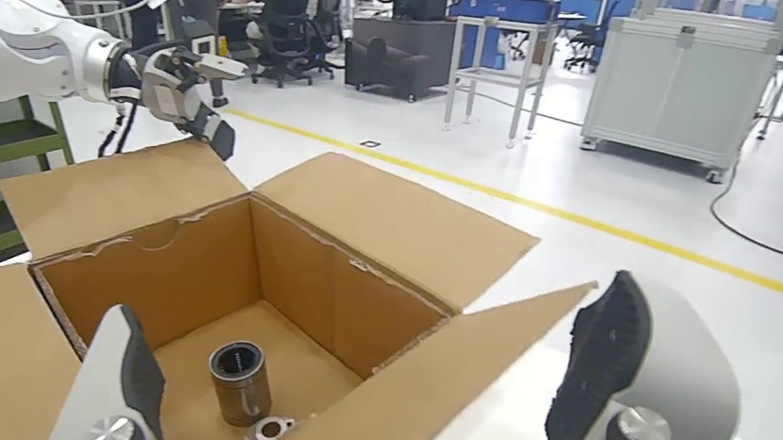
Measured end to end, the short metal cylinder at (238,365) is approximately 0.08 m.
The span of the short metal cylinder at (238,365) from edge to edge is 0.05 m.
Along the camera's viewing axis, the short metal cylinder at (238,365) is 0.43 m out.
